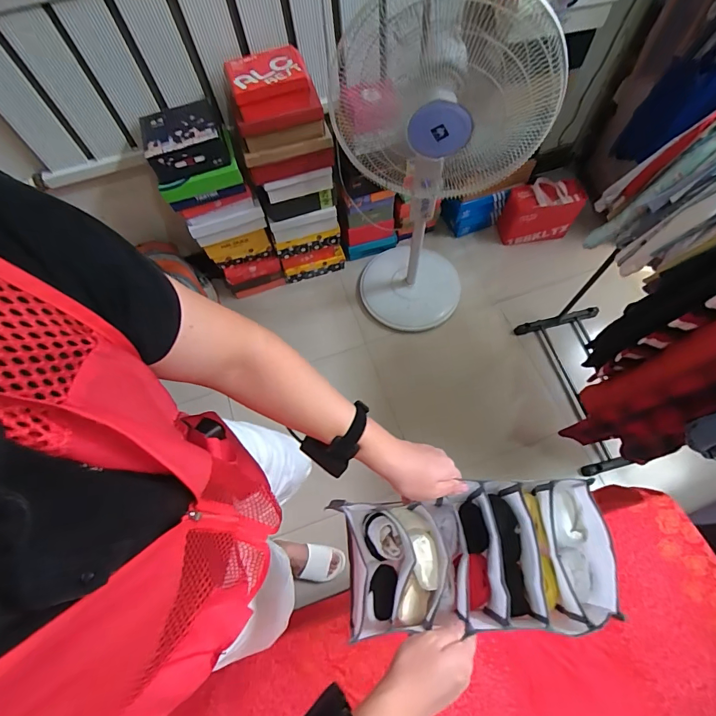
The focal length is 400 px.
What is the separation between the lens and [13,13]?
94.4cm

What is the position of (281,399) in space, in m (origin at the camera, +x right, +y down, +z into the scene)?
(-0.089, 0.049, 0.468)

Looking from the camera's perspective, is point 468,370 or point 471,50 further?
point 468,370

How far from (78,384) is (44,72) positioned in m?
1.316

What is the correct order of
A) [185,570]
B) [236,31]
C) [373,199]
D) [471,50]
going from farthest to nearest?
[373,199]
[236,31]
[471,50]
[185,570]

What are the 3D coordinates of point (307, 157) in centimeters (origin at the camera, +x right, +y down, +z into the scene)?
(-15.9, -63.2, 126.3)

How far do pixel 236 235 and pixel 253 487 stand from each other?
1148 millimetres

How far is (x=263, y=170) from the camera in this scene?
4.174 feet

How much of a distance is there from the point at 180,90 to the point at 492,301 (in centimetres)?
135.8

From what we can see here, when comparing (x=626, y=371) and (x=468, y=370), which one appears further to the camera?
(x=468, y=370)

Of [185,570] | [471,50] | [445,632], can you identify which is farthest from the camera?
[471,50]

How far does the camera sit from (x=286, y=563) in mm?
871

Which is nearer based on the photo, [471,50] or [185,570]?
[185,570]

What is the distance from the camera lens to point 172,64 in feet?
3.700

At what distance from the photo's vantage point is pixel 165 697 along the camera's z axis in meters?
0.408

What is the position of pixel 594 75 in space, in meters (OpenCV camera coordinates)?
(1.014, -1.212, 1.718)

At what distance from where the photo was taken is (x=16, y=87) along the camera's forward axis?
107.0cm

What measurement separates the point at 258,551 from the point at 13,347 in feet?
1.566

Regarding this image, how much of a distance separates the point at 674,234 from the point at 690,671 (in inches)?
34.75

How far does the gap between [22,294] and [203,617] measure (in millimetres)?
377

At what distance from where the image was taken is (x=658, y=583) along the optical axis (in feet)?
2.874

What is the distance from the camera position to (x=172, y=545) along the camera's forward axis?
13.35 inches

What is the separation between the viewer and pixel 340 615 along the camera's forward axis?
2.874 feet
